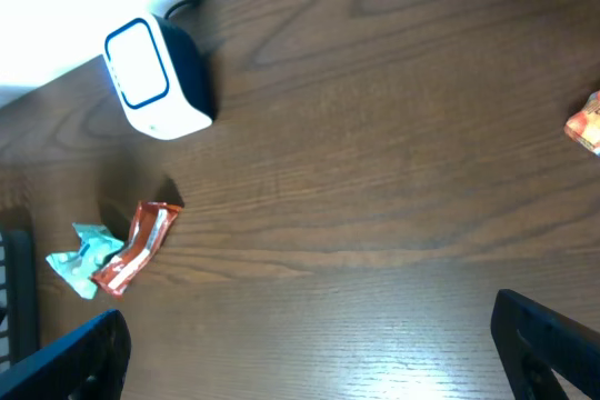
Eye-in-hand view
Laterally, the packet at pixel <155, 216> lies away from the gripper tips by 17.9 centimeters to the left.
Looking down the gripper's axis, the fingertips are behind the packet at pixel <155, 216> by 32.0 centimeters.
